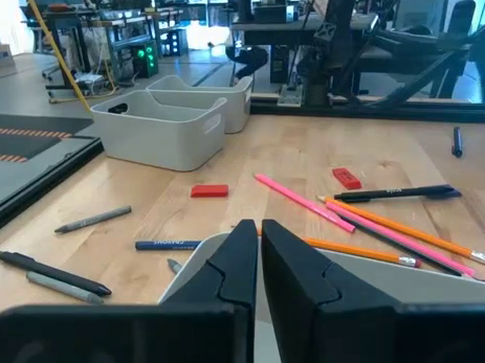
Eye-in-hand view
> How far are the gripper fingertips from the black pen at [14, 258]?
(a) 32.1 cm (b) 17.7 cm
(a) 32.1 cm
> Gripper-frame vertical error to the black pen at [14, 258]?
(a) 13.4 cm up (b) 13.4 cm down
(b) 13.4 cm down
